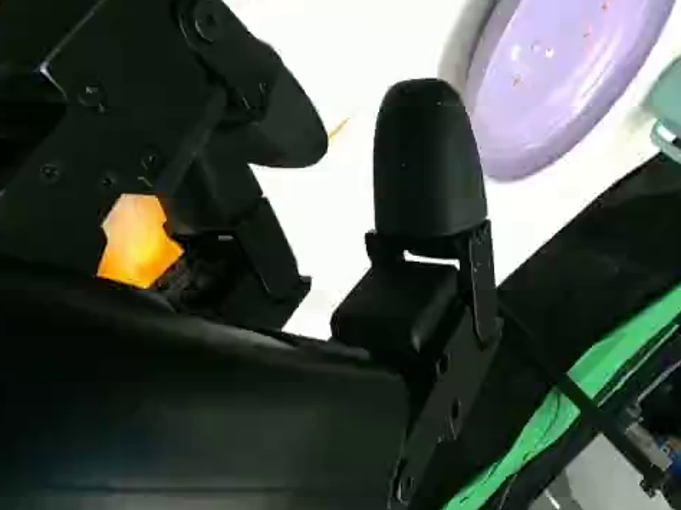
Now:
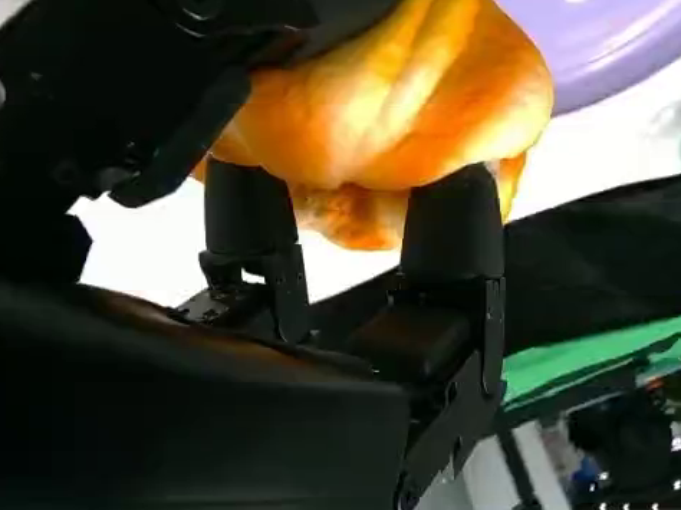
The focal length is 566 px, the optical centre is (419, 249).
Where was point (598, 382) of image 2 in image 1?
[658, 358]
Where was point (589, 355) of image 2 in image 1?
[641, 335]
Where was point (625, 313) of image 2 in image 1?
[658, 284]
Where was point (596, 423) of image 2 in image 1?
[668, 406]
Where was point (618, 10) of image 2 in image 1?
[579, 71]
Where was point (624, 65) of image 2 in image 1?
[595, 102]
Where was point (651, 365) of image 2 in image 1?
out of view
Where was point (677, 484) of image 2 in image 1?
out of view
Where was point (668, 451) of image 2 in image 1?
out of view
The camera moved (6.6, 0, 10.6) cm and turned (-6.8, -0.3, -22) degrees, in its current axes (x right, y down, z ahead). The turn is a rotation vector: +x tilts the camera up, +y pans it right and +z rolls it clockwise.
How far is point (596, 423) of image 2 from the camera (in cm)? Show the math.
Same point in image 1: (668, 406)
Lens distortion: small
Without the rotation = (668, 406) rotated by (6.8, 0.3, 22) degrees = (601, 416)
Disparity in y = 416 - 423 = -7 px, too small to triangulate
Depth by eye ~ 309.2 cm
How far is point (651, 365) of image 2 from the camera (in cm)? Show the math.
Same point in image 1: out of view, so can't triangulate
Depth by eye ~ 128.2 cm
